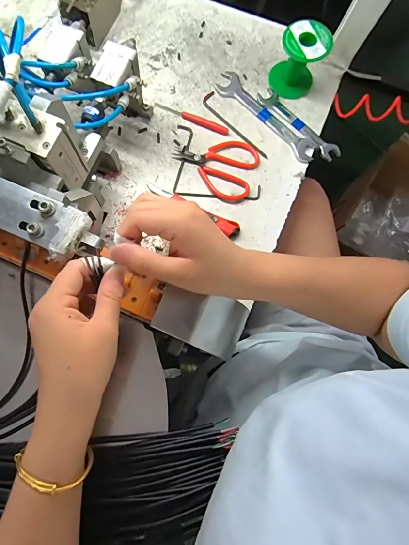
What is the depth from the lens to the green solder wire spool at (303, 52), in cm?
47.1
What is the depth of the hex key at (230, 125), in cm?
49.0
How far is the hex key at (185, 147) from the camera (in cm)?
48.4
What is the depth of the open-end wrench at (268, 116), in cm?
49.4
